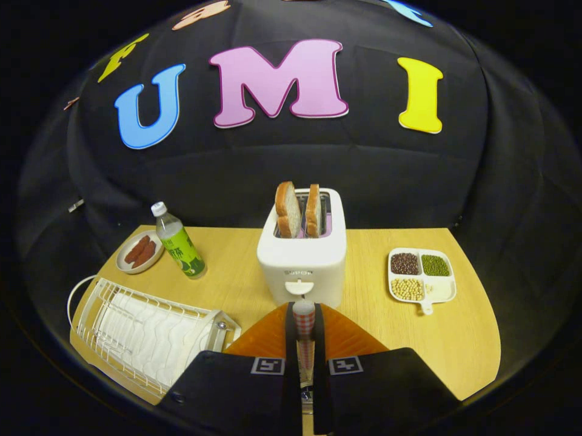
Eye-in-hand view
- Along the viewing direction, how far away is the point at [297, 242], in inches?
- 10.2 inches
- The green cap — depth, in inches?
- Not in frame
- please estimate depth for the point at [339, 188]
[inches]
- 22.1 inches
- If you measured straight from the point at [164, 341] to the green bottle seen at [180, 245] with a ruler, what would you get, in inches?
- 9.4 inches
